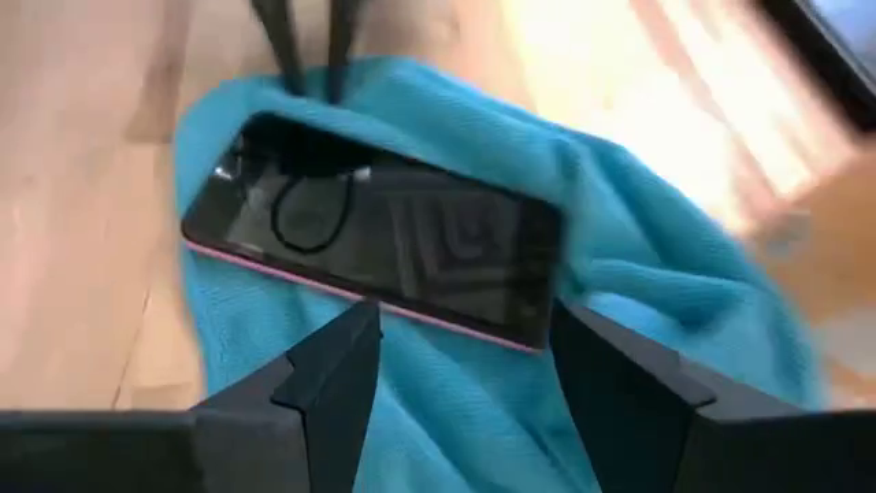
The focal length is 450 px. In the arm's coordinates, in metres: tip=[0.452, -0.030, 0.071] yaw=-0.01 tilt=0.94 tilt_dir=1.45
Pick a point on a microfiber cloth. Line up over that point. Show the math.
Microfiber cloth: pixel (472, 432)
Going straight down, the gripper lands at: (440, 391)
Offset right in the image ~ 0.011 m
Offset up in the image ~ -0.013 m
Image right, in the arm's axes = (cos(yaw), sin(yaw)) = (cos(-0.01), sin(-0.01)) = (1.000, -0.010)
Image up, in the arm's axes = (-sin(yaw), cos(yaw)) = (0.010, 1.000)
Move = offset right * image right + offset up * image up = 0.011 * (1.000, -0.010) + (-0.013) * (0.010, 1.000) = (0.011, -0.013) m
New position = tip + move = (0.452, -0.030) + (0.011, -0.013) = (0.463, -0.043) m
Distance to move = sqrt(0.011**2 + (-0.013)**2) = 0.017 m
Already lined up (within 0.02 m)? 0.017 < 0.02, so yes
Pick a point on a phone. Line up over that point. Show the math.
Phone: pixel (320, 210)
Going straight down, the gripper lands at: (440, 391)
Offset right in the image ~ -0.054 m
Offset up in the image ~ 0.072 m
Image right, in the arm's axes = (cos(yaw), sin(yaw)) = (cos(-0.01), sin(-0.01)) = (1.000, -0.010)
Image up, in the arm's axes = (-sin(yaw), cos(yaw)) = (0.010, 1.000)
Move = offset right * image right + offset up * image up = -0.054 * (1.000, -0.010) + 0.072 * (0.010, 1.000) = (-0.053, 0.073) m
New position = tip + move = (0.452, -0.030) + (-0.053, 0.073) = (0.399, 0.043) m
Distance to move = sqrt((-0.053)**2 + 0.073**2) = 0.090 m
Already lined up (within 0.02 m)? 0.090 >= 0.02, so no
